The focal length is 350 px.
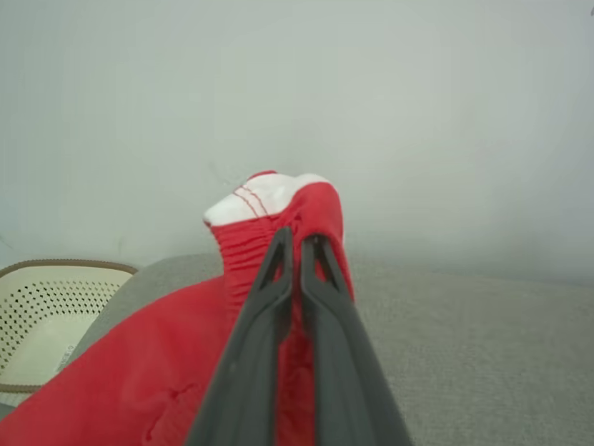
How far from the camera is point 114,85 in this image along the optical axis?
1.164 ft

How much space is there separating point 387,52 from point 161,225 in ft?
1.120

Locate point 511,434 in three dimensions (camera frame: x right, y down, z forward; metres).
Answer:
(0.148, 0.145, 0.227)

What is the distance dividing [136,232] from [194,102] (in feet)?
0.680

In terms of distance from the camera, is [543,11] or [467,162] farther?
[467,162]

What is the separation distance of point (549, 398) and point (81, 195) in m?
0.533

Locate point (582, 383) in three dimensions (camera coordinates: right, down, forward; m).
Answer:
(0.227, 0.127, 0.261)

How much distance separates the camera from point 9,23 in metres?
0.321

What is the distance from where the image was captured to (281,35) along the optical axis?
1.058 ft

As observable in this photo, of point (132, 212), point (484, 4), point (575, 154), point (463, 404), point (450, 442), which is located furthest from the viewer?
point (132, 212)

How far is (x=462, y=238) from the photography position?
1.466 ft

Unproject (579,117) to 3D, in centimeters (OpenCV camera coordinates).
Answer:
(29.5, -11.0, 35.1)

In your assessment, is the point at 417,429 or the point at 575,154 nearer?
the point at 417,429

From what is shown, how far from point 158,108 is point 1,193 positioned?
0.269 m

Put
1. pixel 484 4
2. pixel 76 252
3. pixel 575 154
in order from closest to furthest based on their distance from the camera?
1. pixel 484 4
2. pixel 575 154
3. pixel 76 252

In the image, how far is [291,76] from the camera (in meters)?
0.343

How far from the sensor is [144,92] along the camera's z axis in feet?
1.173

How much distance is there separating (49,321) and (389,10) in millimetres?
668

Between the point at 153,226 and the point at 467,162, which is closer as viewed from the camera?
the point at 467,162

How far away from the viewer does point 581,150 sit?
0.371 m

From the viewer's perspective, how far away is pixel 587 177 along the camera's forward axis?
15.31 inches

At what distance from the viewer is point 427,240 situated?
0.452 m

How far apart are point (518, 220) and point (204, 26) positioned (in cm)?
42.2
